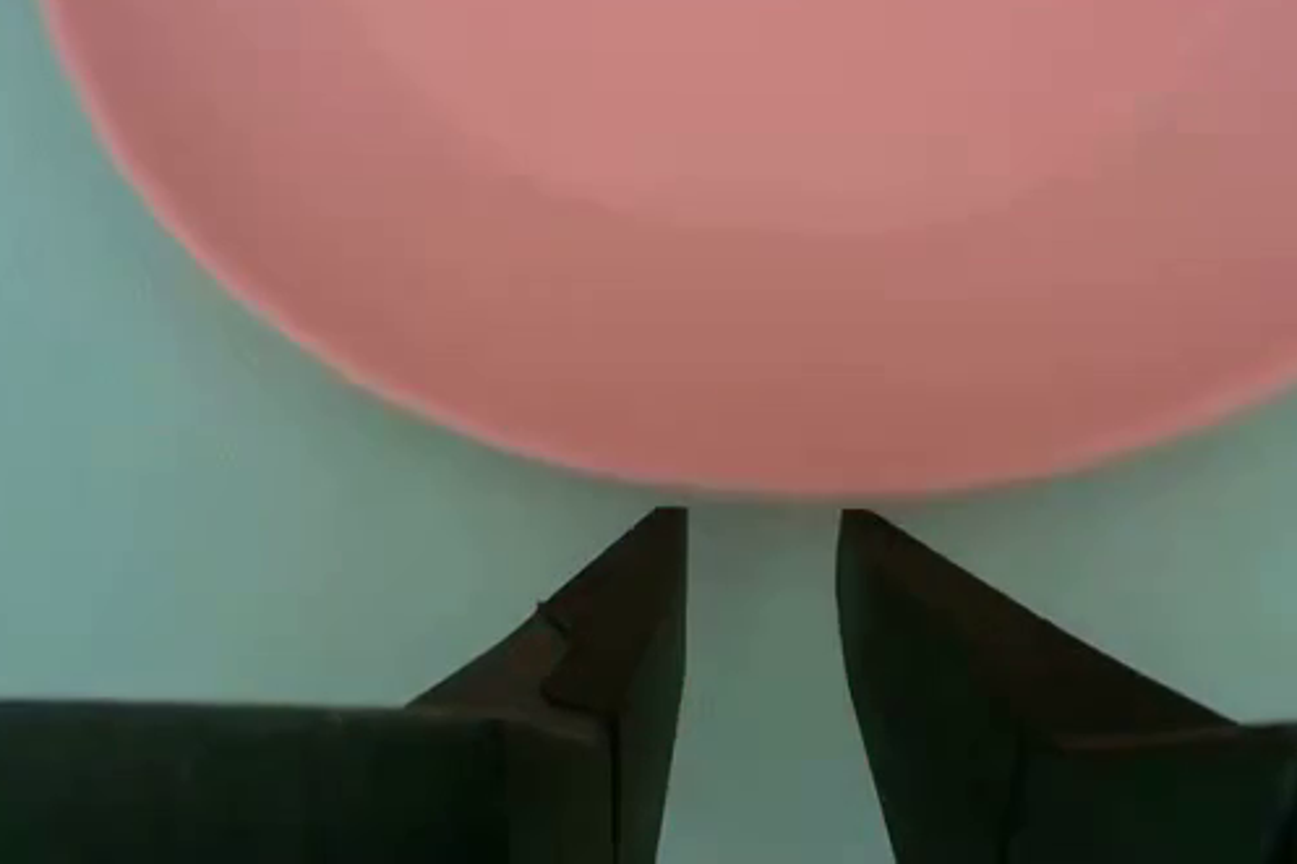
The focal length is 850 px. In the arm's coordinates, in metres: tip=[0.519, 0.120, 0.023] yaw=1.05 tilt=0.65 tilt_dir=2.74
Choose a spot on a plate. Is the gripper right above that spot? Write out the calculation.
Plate: pixel (818, 210)
Spot straight below the gripper: (762, 568)
Error right in the picture ≈ 0.010 m
Error up in the picture ≈ 0.052 m
Picture right, in the arm's axes = (cos(yaw), sin(yaw)) = (cos(1.05), sin(1.05)) = (0.498, 0.867)
Picture up, in the arm's axes = (-sin(yaw), cos(yaw)) = (-0.867, 0.498)
Move = error right × picture right + error up × picture up = 0.010 × (0.498, 0.867) + 0.052 × (-0.867, 0.498) = (-0.040, 0.035) m
Target = tip + move = (0.519, 0.120) + (-0.040, 0.035) = (0.479, 0.155) m
Length of the move = √((-0.040)² + 0.035²) = 0.053 m
Lined up (within 0.02 m)? 0.053 ≥ 0.02, so no
